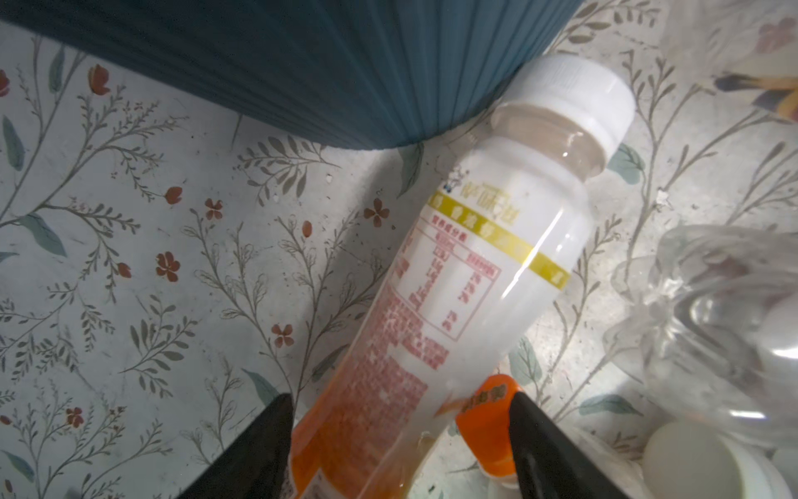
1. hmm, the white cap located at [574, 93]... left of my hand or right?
Going by the photo, right.
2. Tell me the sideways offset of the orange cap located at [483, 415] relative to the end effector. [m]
Estimate: 0.033 m to the right.
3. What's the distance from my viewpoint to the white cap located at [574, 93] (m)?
Approximately 0.081 m.
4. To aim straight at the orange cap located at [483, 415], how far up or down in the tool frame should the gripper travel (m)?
Moving 0.014 m down aligns it.
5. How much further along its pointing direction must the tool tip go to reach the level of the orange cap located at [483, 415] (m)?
Something like 0.008 m.
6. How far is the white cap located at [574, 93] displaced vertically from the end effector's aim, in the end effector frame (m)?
Looks like 0.089 m up.
